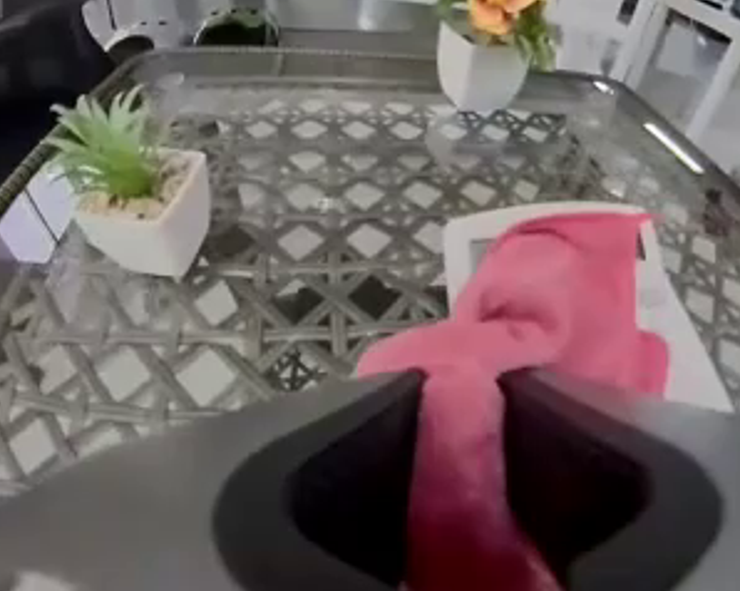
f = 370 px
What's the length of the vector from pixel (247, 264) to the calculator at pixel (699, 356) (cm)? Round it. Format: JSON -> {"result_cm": 24}
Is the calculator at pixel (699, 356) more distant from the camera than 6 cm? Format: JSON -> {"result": true}
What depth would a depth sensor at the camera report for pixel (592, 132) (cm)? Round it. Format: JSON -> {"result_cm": 31}
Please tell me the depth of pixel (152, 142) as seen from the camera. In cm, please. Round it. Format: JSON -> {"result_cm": 16}
